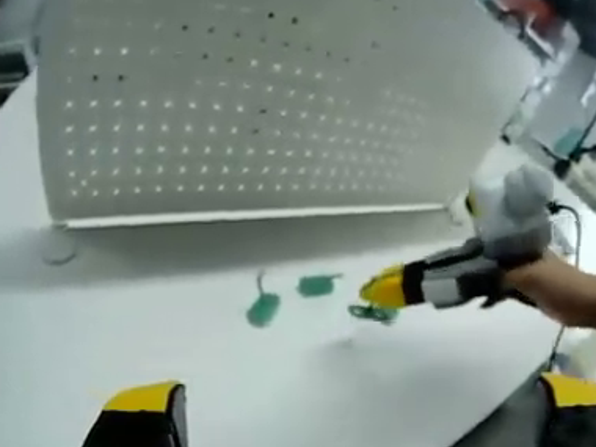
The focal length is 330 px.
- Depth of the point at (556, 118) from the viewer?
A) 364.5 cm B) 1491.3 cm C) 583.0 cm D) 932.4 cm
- A
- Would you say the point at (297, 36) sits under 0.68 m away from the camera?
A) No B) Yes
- B
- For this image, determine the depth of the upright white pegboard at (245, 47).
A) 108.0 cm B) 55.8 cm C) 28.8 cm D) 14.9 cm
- C
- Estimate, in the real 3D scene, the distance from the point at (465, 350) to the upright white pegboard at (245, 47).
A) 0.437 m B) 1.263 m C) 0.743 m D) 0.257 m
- A
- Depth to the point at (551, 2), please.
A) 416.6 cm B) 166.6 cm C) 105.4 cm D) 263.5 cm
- D
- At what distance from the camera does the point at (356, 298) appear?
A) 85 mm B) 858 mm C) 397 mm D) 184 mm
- C
